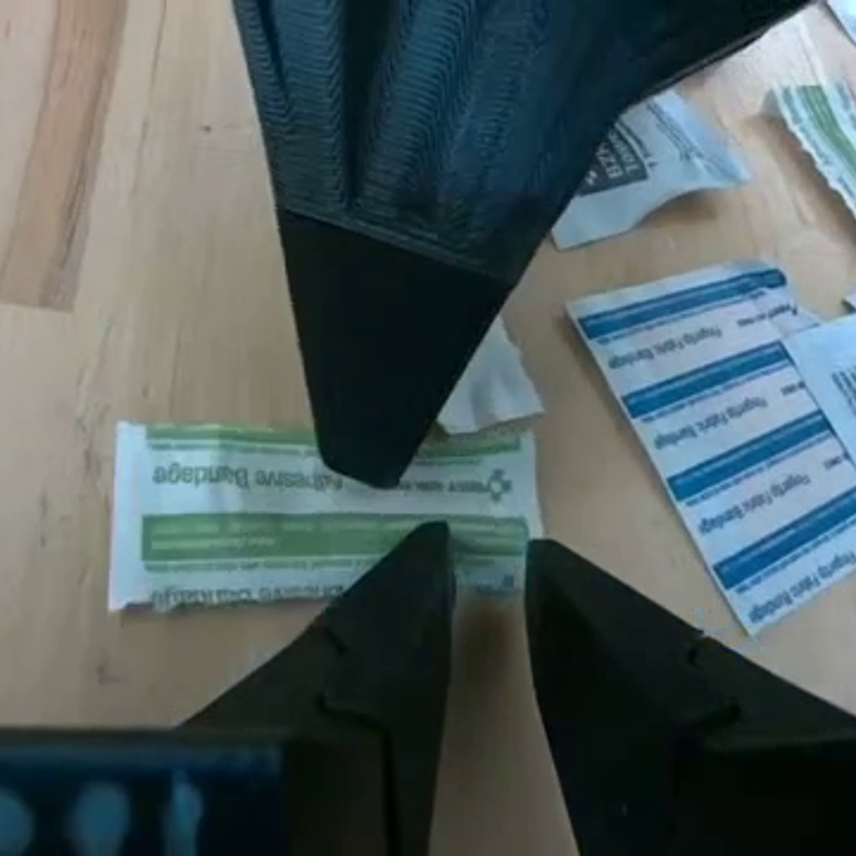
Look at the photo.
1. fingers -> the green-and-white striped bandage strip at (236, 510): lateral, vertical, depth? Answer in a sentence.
Seen from the gripper's frame, the fingertips reach the green-and-white striped bandage strip by moving 0.03 m left, 0.01 m up and 0.00 m back.
